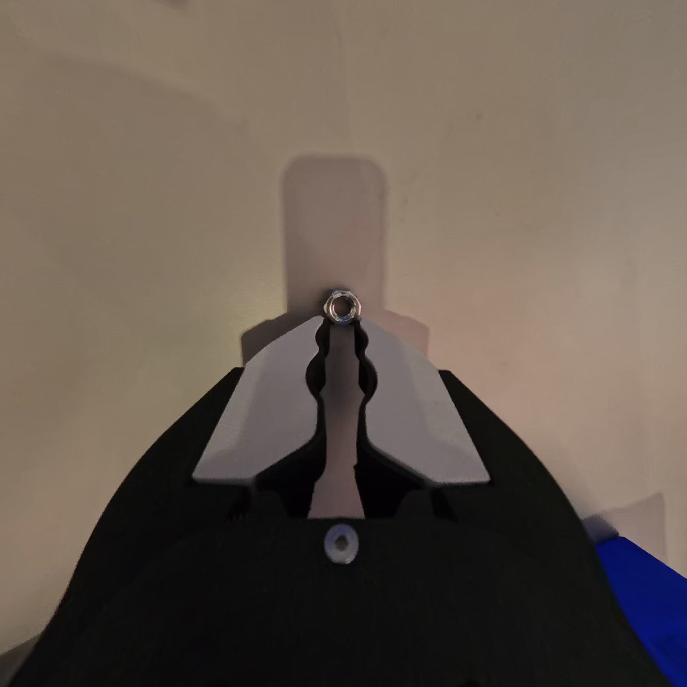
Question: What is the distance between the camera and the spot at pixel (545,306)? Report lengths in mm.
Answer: around 159 mm

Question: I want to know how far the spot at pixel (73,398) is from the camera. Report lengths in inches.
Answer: around 5.4 in

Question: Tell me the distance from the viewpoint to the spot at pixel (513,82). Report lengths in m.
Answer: around 0.134 m

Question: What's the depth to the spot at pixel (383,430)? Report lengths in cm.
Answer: around 7.3 cm

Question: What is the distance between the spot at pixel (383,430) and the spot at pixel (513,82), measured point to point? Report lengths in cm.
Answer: around 17.0 cm

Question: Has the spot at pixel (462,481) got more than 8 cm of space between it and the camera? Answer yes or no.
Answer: no

